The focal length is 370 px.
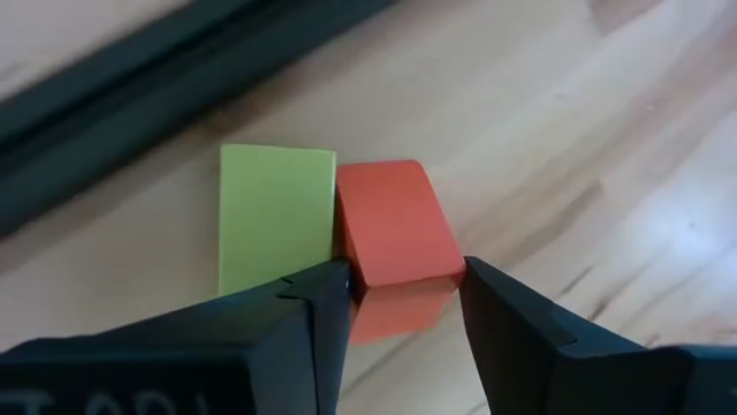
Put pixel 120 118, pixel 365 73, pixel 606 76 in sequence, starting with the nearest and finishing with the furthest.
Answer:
pixel 120 118, pixel 365 73, pixel 606 76

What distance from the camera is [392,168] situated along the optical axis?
0.365ft

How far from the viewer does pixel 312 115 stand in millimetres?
106

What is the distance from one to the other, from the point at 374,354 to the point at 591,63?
0.127 meters

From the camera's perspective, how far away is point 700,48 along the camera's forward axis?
0.485 feet

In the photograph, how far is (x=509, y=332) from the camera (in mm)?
74

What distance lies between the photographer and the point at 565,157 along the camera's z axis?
0.443ft

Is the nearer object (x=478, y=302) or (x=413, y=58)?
(x=478, y=302)

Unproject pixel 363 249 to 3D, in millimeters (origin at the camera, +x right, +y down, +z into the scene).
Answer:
(-2, 9, 94)

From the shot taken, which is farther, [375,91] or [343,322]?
[375,91]

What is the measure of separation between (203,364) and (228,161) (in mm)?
60

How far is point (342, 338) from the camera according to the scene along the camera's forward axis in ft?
0.281

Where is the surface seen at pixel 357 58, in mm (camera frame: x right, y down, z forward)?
(-4, -44, 107)

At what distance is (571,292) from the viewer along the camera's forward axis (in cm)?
14.5

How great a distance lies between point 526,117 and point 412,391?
0.102 metres

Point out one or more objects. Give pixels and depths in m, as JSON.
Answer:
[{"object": "red block", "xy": [392, 225], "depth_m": 0.099}, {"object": "light green block", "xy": [278, 219], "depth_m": 0.091}]

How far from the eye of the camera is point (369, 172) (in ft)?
0.357

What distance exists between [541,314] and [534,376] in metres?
0.012
